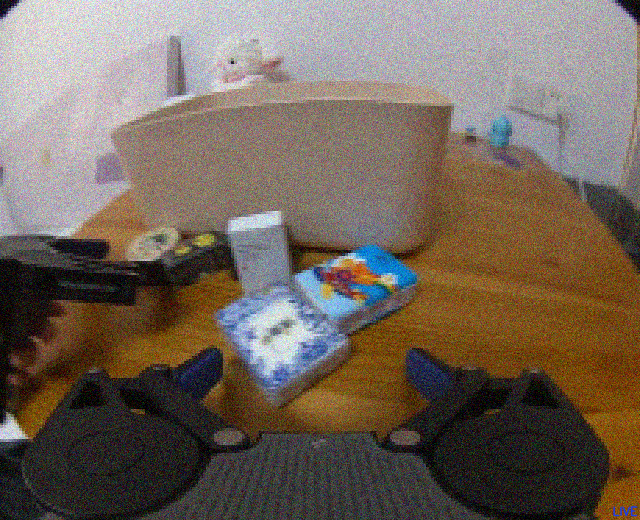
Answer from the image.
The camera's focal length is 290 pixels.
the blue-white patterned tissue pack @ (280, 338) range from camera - 150 millimeters.
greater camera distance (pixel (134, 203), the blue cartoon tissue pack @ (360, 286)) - Pixel (134, 203).
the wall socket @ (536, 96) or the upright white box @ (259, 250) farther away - The wall socket.
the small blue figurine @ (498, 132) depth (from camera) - 474 millimeters.
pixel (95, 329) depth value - 188 millimeters.
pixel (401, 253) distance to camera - 234 millimeters.
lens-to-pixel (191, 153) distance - 192 millimeters.
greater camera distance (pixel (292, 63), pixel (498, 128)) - Pixel (292, 63).
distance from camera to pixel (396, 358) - 162 millimeters.
